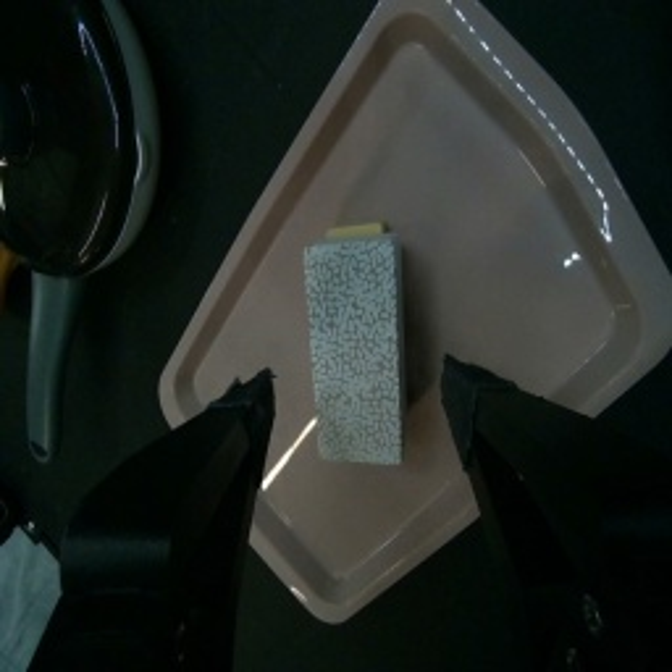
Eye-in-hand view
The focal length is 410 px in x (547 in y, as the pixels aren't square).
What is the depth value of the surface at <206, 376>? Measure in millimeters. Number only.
221
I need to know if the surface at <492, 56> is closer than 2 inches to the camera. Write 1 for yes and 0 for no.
0
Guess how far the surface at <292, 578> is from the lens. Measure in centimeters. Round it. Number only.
22
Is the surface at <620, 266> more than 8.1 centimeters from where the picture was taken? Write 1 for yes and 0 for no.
1
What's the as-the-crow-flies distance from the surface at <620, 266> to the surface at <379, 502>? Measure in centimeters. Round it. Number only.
13
